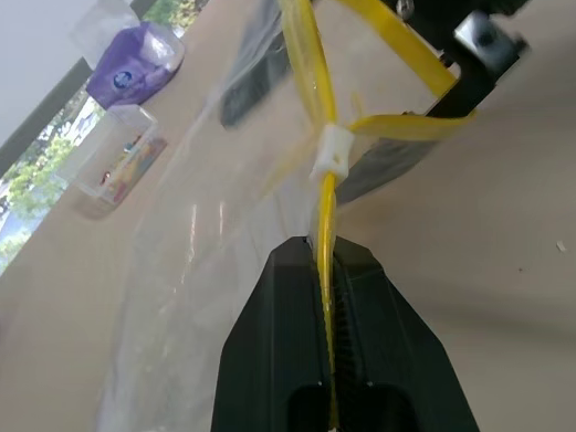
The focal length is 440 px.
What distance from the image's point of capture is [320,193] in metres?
0.08

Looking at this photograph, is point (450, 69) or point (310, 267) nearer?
point (310, 267)

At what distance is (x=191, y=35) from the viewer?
0.57 m

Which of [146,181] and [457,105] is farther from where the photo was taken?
[146,181]

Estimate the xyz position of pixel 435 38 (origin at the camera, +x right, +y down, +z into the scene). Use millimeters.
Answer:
(45, -55, 133)

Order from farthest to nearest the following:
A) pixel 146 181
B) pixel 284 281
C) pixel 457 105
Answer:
pixel 146 181, pixel 457 105, pixel 284 281

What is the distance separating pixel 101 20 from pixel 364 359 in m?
0.54

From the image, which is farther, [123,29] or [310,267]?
[123,29]

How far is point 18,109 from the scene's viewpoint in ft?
1.91

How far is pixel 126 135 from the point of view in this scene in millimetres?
428

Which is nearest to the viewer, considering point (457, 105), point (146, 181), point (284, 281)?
point (284, 281)

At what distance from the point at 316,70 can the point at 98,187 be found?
348mm

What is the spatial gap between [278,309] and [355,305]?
0.040ft

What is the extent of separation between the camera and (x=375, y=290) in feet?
0.23

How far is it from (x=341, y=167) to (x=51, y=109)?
64.3 centimetres

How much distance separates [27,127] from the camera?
1.928 feet

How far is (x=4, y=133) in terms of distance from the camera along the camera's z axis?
574 millimetres

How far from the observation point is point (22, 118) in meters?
0.59

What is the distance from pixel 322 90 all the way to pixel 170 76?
1.474 feet

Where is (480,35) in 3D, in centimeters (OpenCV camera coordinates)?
(5.7, -5.3, 12.7)

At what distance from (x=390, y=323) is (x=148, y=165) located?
34.9cm

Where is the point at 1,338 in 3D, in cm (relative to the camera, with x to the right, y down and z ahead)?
(-24.0, 10.3, 35.1)

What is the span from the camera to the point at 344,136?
0.285ft
